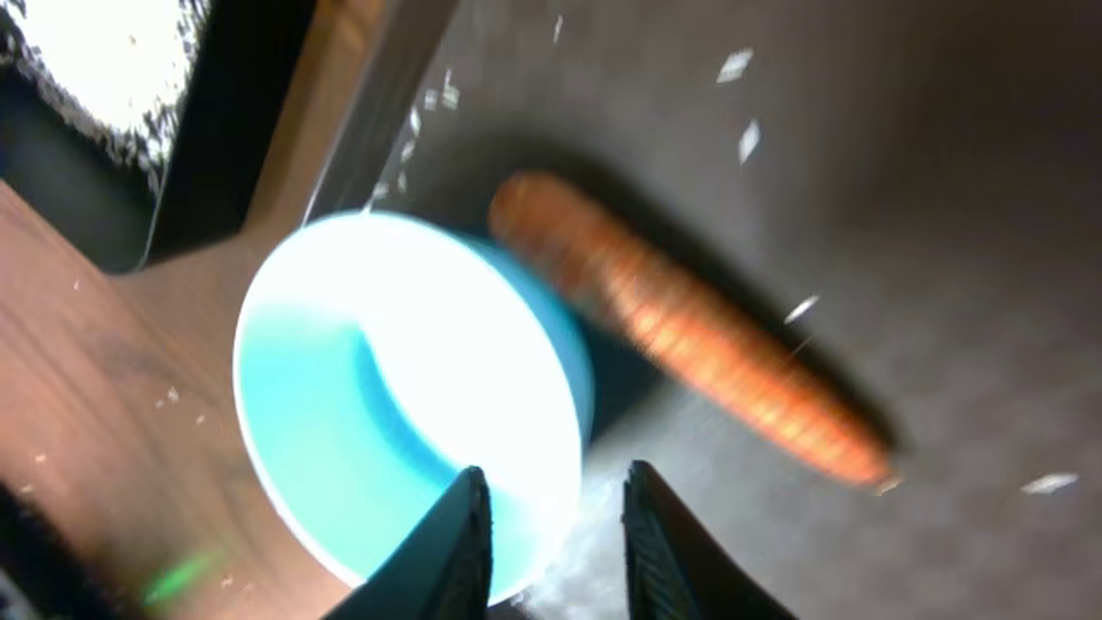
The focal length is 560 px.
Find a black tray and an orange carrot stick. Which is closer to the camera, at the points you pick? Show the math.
Black tray: at (131, 226), depth ≈ 23.8 cm
Orange carrot stick: at (629, 290), depth ≈ 14.4 cm
Depths: 14.4 < 23.8
Answer: orange carrot stick
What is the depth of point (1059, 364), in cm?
13.3
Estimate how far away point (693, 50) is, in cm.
14.8
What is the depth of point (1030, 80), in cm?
12.3
